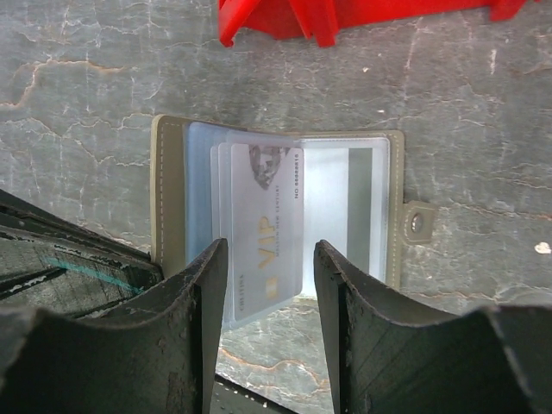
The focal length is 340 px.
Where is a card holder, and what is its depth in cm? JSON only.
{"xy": [216, 174], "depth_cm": 14.6}
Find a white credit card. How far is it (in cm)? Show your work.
Position in the image: (267, 172)
Edge pixels: (266, 309), (267, 147)
Size in the image = sqrt((267 - 266)**2 + (309 - 147)**2) = 162 px
True size ~ 8.6 cm
Distance from the camera = focal length * true size / size in the image = 340 * 8.6 / 162 = 18.0 cm
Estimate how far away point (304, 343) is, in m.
0.216
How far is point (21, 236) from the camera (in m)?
0.105
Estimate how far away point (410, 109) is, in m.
0.190
